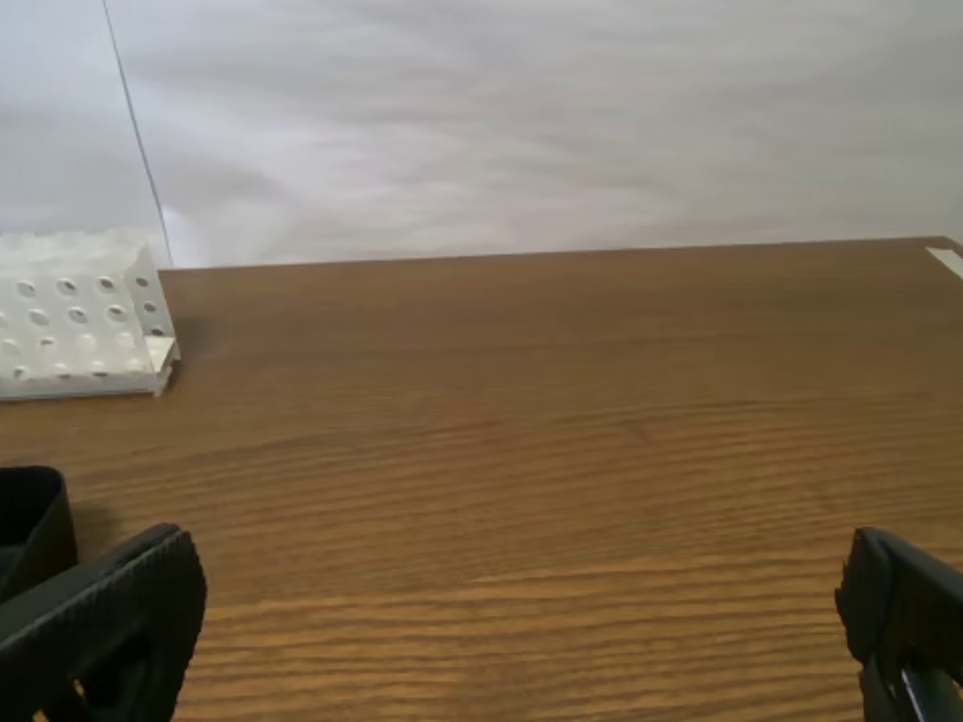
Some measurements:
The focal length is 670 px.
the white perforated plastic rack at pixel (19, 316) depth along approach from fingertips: 29.1 cm
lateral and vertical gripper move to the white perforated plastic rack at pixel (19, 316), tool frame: 31.2 cm left and 9.3 cm down
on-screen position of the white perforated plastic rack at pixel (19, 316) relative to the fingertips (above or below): above
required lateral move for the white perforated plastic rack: left
